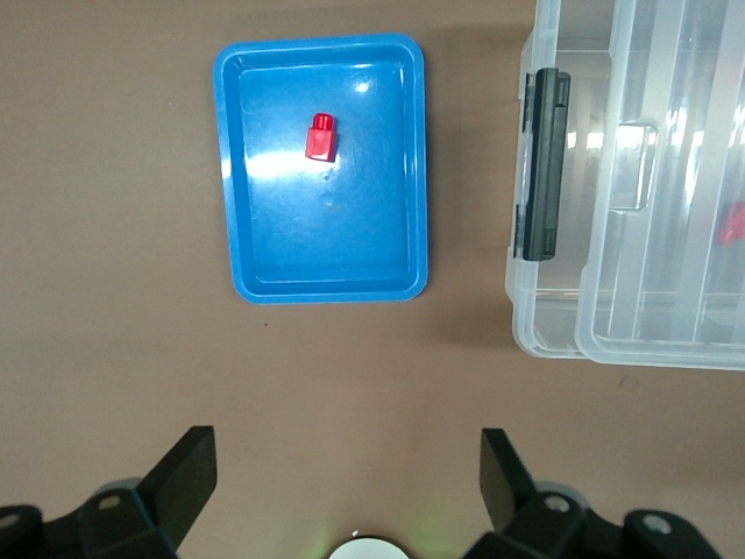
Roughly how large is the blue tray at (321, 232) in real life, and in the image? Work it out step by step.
Actual span ≈ 33.1 cm
Opposite edges: (317, 39), (330, 301)
Span in pixels = √((330 - 317)² + (301 - 39)²) = 262 px
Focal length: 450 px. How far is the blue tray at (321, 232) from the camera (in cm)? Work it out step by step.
Distance = focal length × actual span / span in pixels = 450 × 33.1 / 262 = 56.9 cm
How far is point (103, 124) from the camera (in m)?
0.607
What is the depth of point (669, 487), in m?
0.679
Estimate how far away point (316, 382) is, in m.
0.669
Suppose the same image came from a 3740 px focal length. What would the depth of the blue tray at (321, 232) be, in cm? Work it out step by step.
Distance = focal length × actual span / span in pixels = 3740 × 33.1 / 262 = 472.5 cm
